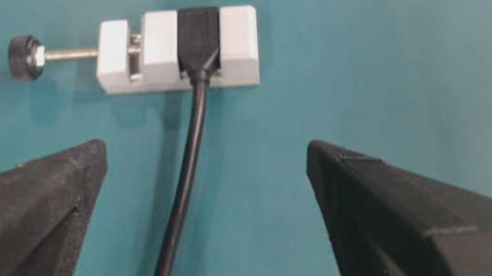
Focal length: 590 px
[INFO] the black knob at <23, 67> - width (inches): 0.4
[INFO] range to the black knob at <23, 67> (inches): 9.9
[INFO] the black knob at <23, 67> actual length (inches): 0.7
